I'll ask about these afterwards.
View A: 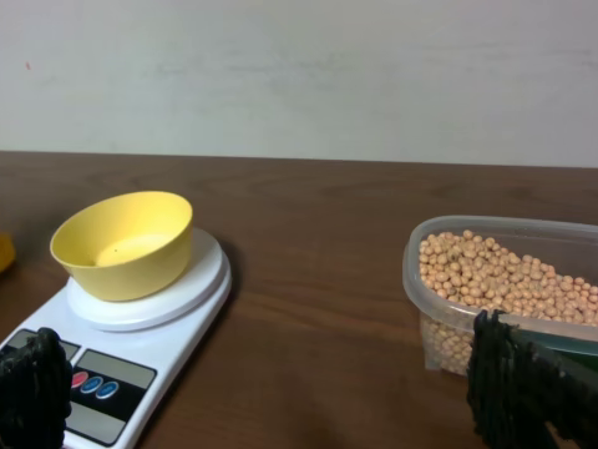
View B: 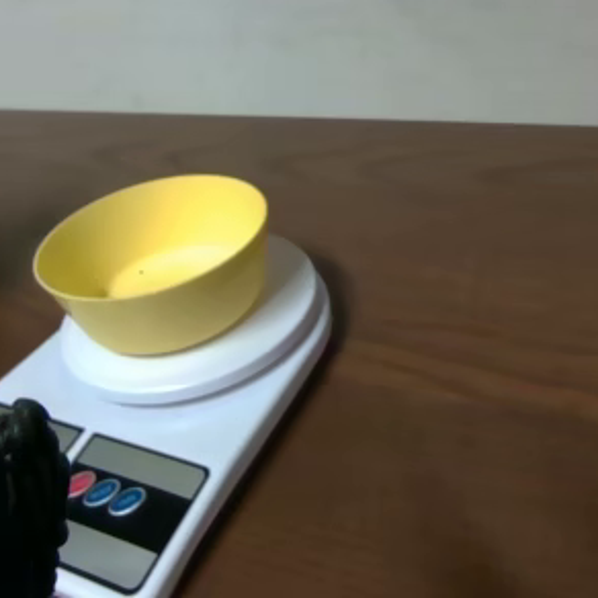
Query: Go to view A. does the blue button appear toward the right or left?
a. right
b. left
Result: b.
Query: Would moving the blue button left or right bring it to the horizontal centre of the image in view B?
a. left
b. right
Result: b.
